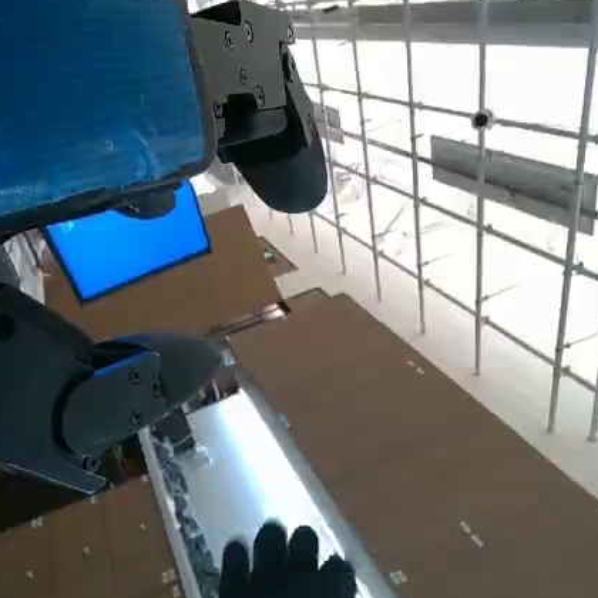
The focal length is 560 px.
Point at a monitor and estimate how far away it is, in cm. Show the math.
Pixel: (110, 249)
Edge pixels: (61, 265), (202, 220)
Size in pixels = √((202 - 61)² + (265 - 220)²) = 148 px
True size ≈ 36.8 cm
Distance from the camera = focal length · true size / size in pixels = 560 · 36.8 / 148 = 139.2 cm
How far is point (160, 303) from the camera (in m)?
3.358
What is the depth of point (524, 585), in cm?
205.7
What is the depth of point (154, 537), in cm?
254.6
